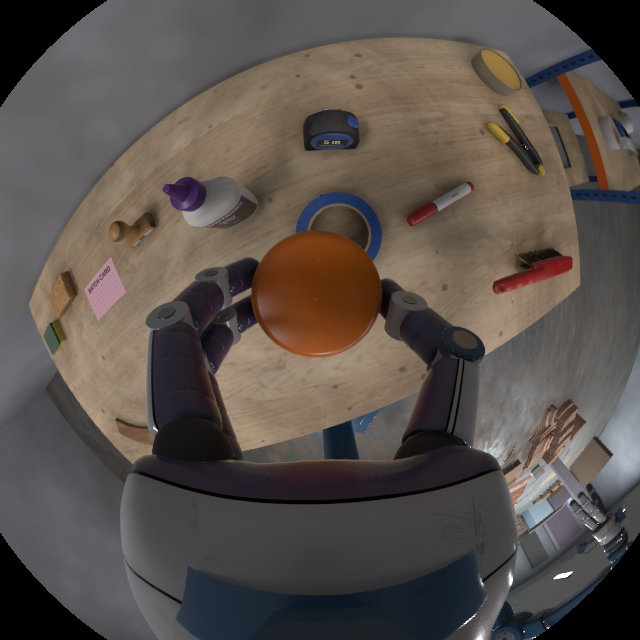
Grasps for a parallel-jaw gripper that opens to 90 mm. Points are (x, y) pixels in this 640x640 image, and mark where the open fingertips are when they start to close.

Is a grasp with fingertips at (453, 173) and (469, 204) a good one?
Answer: No

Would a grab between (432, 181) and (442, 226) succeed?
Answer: Yes

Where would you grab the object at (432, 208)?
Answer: [[434, 191], [446, 213]]

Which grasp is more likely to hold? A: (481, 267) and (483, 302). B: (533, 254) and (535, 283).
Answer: B

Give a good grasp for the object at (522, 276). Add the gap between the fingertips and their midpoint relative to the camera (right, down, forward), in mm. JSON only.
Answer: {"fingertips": [[532, 254], [532, 284]], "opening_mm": 55, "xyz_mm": [381, -90, 284]}

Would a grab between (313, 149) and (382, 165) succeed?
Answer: No

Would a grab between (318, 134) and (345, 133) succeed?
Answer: No

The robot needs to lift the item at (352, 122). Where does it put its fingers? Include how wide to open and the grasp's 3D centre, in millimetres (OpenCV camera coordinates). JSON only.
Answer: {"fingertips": [[326, 107], [335, 155]], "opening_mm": 76, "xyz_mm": [14, -236, 220]}

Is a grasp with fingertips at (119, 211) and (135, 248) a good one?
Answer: Yes

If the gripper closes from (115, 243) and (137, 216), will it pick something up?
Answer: Yes

